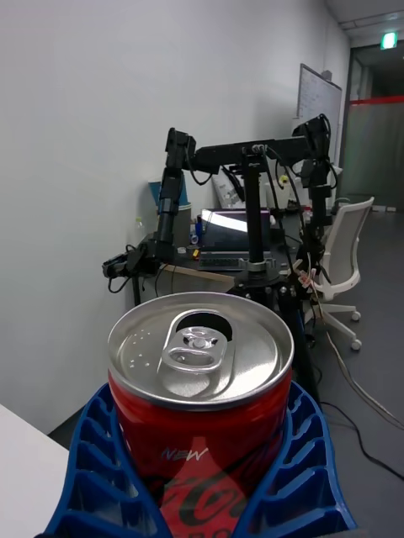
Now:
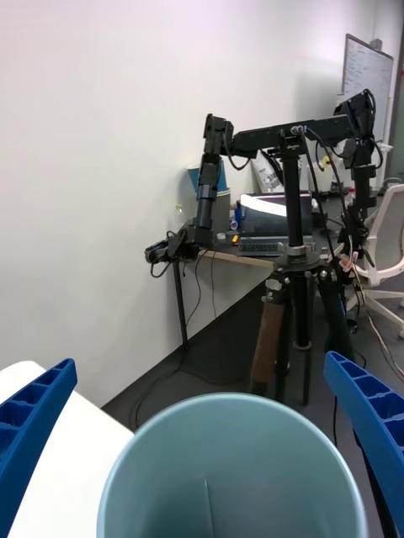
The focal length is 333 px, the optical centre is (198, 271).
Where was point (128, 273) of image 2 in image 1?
[84, 287]
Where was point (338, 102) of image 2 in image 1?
[295, 124]
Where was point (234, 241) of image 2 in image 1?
[194, 256]
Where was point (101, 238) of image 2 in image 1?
[56, 250]
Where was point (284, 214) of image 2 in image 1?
[244, 230]
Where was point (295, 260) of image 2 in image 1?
[255, 276]
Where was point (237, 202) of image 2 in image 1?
[198, 216]
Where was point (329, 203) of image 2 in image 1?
[286, 219]
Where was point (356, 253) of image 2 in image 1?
[314, 269]
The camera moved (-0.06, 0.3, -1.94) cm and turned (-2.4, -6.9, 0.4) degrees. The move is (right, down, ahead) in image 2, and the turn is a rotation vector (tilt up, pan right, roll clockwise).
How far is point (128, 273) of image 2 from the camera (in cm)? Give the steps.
In image 1: (84, 287)
Lens distortion: small
With the camera's turn undone = (84, 287) rotated by (2.4, 6.9, -0.4) degrees = (127, 273)
Disparity in x = 127 - 128 = -1 px, too small to triangulate
Depth by eye ≈ 161.8 cm
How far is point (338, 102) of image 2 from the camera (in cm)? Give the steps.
In image 1: (295, 124)
Lens distortion: small
With the camera's turn undone = (295, 124) rotated by (2.4, 6.9, -0.4) degrees = (342, 99)
Disparity in x = 342 - 338 = 4 px, too small to triangulate
Depth by eye ≈ 265.7 cm
